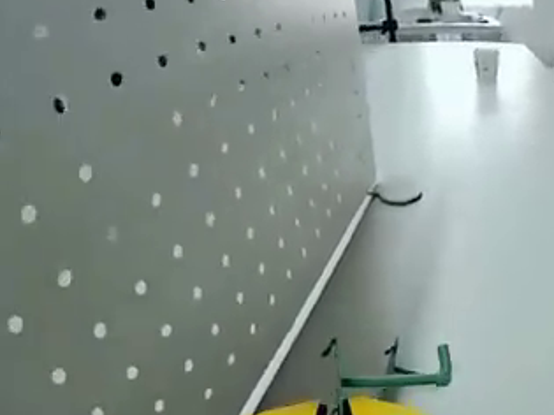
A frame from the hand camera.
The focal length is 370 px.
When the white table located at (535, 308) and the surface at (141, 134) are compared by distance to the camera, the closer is the surface at (141, 134).
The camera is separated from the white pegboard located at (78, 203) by 11.7 cm.
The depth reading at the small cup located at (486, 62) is 76.2 cm.
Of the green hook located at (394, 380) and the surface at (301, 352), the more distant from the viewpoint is the surface at (301, 352).
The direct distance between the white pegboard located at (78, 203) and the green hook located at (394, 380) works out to 19.4 cm.
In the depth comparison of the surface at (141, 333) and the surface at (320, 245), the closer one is the surface at (141, 333).
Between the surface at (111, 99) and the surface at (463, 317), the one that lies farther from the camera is the surface at (463, 317).
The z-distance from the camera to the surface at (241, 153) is 19.9 cm.
